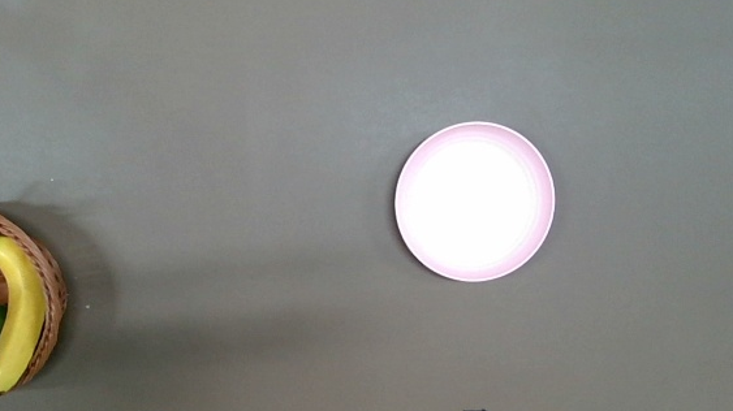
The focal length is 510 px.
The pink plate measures 19.9 centimeters across.
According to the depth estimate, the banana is 59.9 centimeters from the camera.
